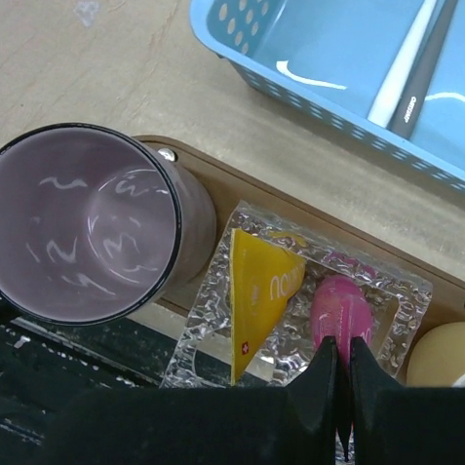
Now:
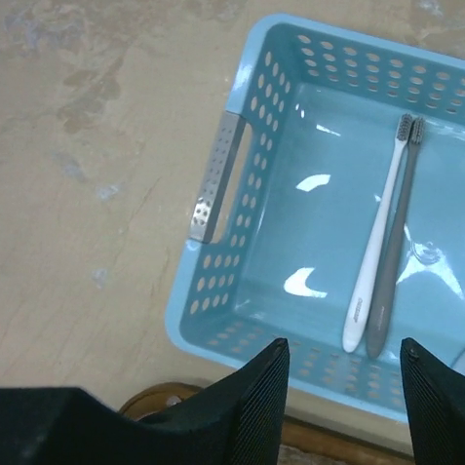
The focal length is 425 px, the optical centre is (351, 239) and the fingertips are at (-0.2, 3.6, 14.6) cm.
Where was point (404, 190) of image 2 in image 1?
[446, 7]
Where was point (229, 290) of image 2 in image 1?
[251, 41]
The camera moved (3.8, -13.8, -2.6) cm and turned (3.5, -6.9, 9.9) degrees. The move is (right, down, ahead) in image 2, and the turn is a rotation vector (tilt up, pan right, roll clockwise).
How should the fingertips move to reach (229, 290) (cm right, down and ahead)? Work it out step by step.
Same point in image 1: (251, 41)
Lens distortion: small
Corrected for the turn = (251, 41) rotated by (-3.5, 6.9, -9.9) degrees = (277, 91)
Parallax in y = 91 - 290 = -199 px
Pixels from centre = 91 - 239 = -148 px
Depth = (focal length * move down - pixels from centre * move ahead) / parallax = (425 * (-13.8) - (-148) * (-2.6)) / (-199) = (-5865 - 384.8) / (-199) = -6249.8 / (-199) = 31.4 cm
Right of the camera = (x - centre x) * depth / focal length = (229 - 351) * 31.4 / 425 = -9.0 cm
Down from the camera = (y - centre y) * depth / focal length = (290 - 239) * 31.4 / 425 = 3.8 cm
From the fingertips = (right, down, depth) - fingertips = (-9.0, 3.8, 31.4) - (-0.2, 3.6, 14.6) = (-8.8, 0.2, 16.8) cm
Would closing now pinch that exact spot? no
